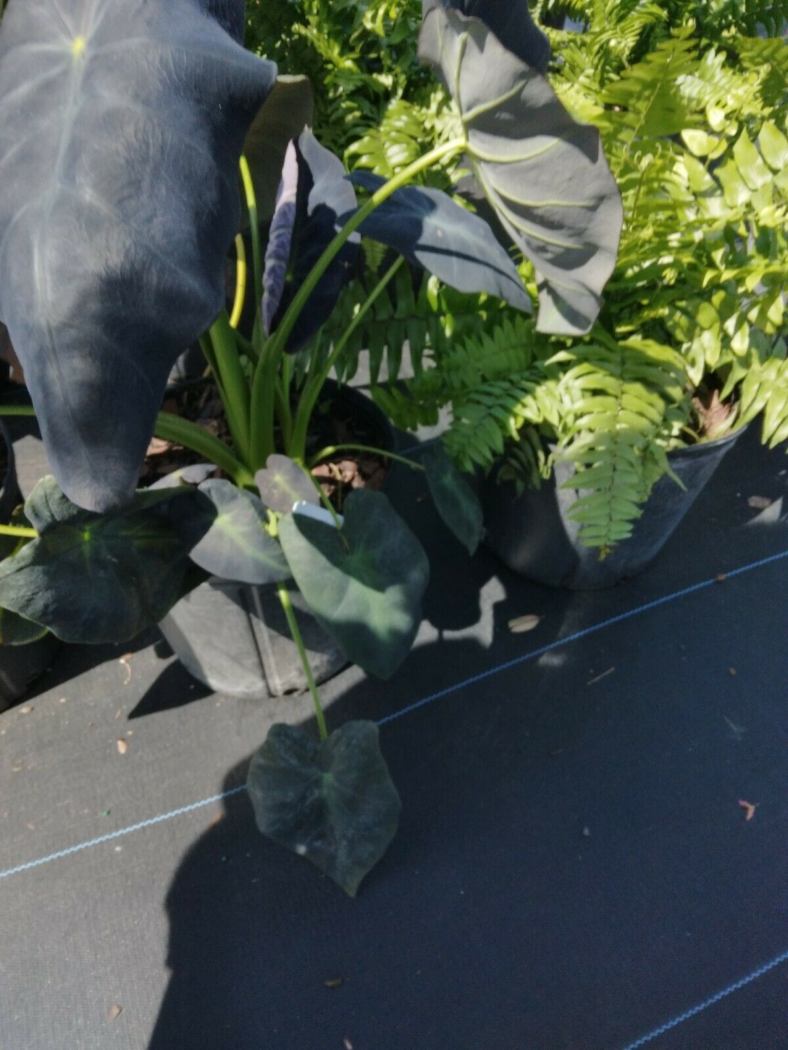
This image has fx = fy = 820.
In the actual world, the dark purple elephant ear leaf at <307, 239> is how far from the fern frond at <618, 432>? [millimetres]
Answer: 348 mm
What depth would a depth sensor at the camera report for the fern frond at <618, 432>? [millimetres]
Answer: 763 mm
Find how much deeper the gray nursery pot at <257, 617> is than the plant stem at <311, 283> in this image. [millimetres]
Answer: 128 mm
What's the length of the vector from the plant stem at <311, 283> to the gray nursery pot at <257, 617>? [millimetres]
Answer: 334 mm
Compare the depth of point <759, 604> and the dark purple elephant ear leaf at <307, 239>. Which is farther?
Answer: point <759, 604>
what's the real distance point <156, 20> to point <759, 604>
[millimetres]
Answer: 914 mm
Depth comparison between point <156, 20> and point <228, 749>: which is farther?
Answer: point <228, 749>
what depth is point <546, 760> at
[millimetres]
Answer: 908 mm
